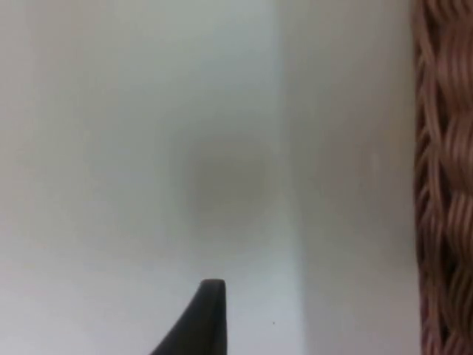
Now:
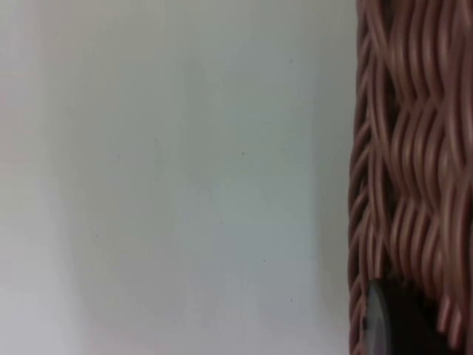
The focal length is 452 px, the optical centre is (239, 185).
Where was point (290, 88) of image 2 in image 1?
out of view
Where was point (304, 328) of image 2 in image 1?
out of view
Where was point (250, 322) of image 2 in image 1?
out of view
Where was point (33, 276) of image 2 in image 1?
out of view
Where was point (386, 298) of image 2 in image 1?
on the gripper
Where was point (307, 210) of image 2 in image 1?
out of view
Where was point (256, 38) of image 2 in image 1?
out of view
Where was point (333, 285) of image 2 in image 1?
out of view
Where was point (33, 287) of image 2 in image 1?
out of view
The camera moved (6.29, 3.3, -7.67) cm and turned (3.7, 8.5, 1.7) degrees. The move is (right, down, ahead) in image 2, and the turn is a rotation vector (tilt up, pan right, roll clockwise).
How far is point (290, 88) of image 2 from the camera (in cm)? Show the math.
Match in image 1: out of view, so can't triangulate
Depth ≈ 26.6 cm
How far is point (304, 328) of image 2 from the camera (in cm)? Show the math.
Match in image 1: out of view, so can't triangulate
Depth ≈ 28.8 cm
